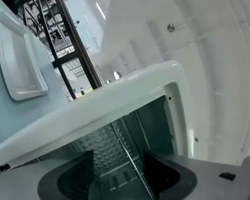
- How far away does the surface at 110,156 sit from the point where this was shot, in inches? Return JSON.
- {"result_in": 13}
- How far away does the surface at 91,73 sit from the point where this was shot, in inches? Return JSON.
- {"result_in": 27}
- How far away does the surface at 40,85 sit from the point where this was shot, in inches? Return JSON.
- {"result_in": 11}
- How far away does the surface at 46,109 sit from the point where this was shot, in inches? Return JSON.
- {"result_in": 11}
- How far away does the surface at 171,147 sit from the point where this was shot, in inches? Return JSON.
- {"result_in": 5}
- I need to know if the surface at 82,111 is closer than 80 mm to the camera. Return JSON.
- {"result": true}
